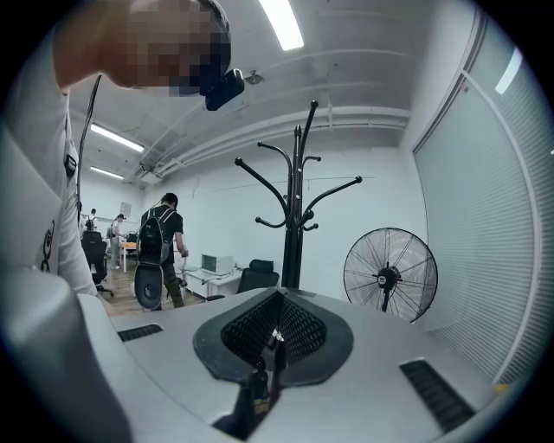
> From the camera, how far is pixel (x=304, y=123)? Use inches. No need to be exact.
about 55 in
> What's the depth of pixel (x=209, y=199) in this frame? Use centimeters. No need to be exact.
about 236 cm
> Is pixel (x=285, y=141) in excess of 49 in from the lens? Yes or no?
yes
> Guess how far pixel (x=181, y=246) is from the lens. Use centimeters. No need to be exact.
about 104 cm
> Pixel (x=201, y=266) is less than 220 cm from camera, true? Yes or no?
yes
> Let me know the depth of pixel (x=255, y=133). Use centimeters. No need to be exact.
about 163 cm
